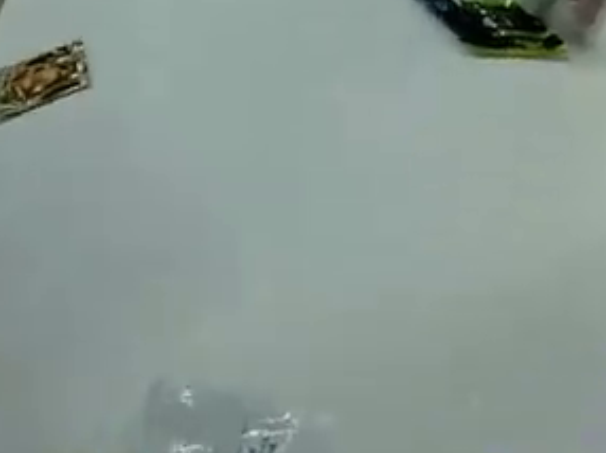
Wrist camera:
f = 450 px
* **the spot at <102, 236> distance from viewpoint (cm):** 17.3
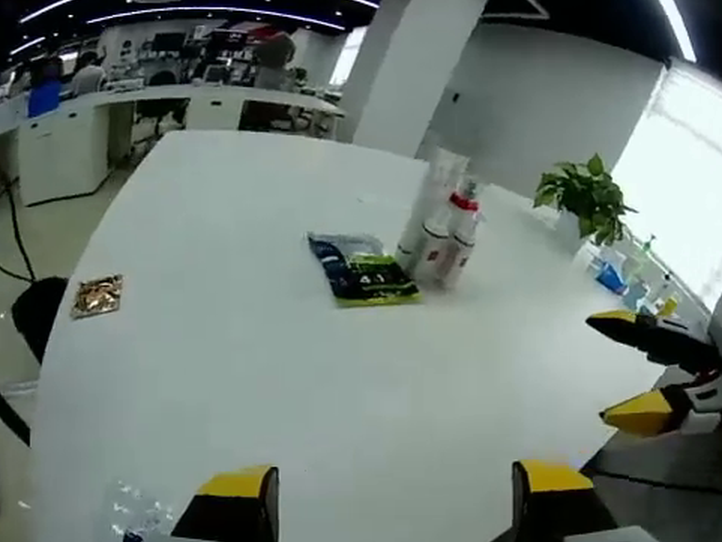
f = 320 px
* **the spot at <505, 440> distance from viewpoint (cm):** 25.3
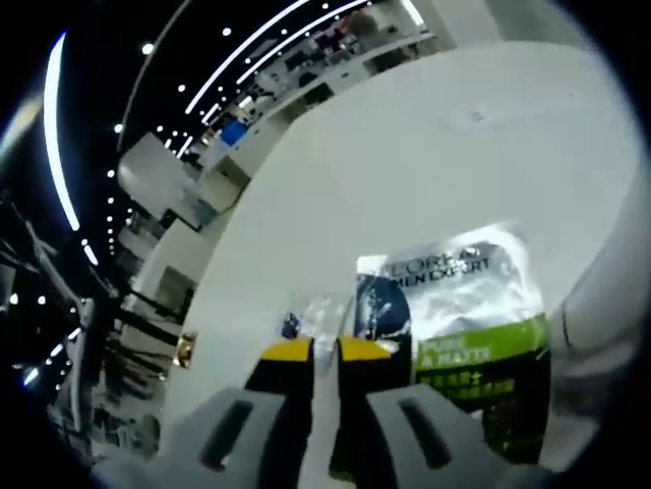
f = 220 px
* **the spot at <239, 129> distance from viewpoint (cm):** 236.2
